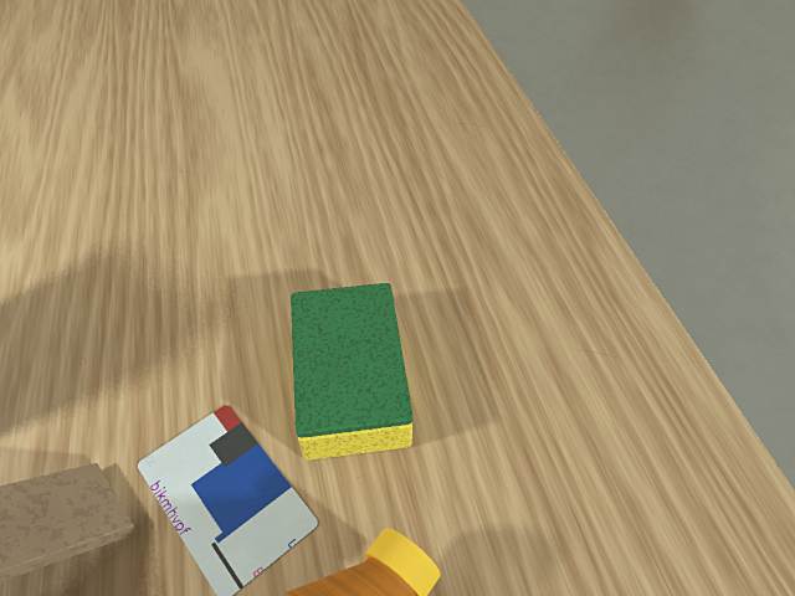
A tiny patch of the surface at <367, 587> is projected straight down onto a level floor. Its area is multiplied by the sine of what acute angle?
57 degrees.

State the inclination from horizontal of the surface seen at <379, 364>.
0 degrees.

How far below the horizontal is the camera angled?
52 degrees.

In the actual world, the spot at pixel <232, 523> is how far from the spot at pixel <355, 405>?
0.082 metres.

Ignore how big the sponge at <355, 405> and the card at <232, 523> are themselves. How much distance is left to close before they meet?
0.013 metres.

